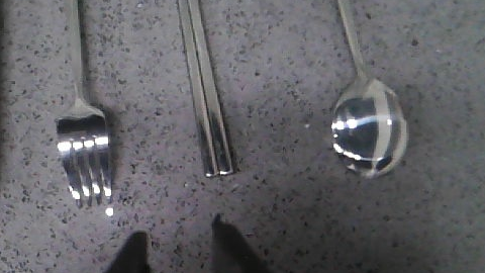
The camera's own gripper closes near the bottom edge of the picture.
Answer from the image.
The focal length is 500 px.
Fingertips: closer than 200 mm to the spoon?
Yes.
